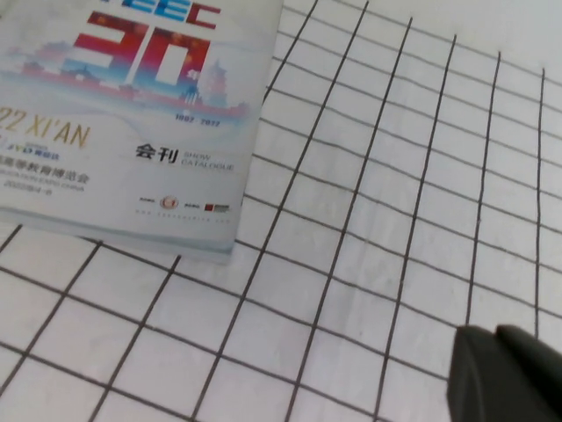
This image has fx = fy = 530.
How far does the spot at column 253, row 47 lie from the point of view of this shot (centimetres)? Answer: 47.7 cm
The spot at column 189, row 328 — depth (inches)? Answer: 12.9 in
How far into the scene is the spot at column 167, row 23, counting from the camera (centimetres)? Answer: 47.2 cm
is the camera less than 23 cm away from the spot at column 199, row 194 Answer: No
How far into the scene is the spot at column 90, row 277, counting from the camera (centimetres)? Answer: 33.6 cm
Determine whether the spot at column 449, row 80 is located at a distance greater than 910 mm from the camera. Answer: No
